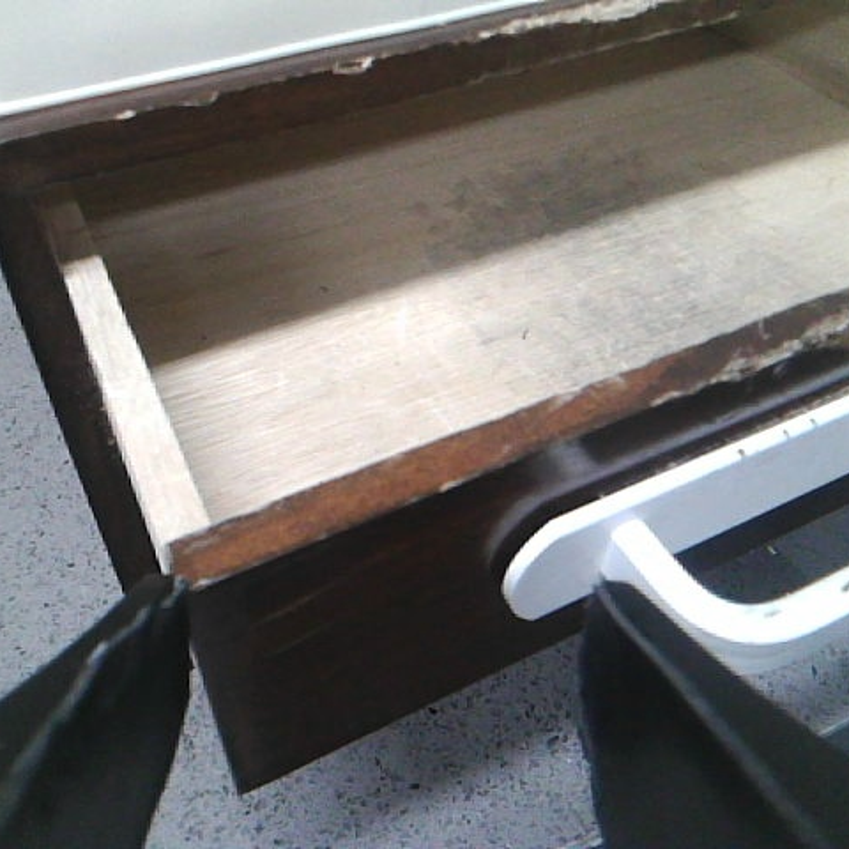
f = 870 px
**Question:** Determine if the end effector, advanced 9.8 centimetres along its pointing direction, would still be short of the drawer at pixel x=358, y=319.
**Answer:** Yes.

